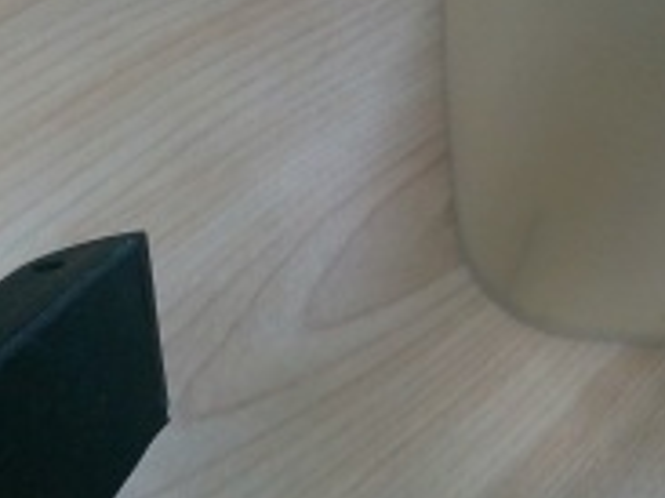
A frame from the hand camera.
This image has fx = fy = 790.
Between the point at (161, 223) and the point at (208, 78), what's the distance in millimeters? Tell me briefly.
roughly 41 mm
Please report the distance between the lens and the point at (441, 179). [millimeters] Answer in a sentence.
It's roughly 178 mm from the lens.
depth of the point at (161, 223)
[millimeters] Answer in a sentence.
It's roughly 169 mm from the lens.
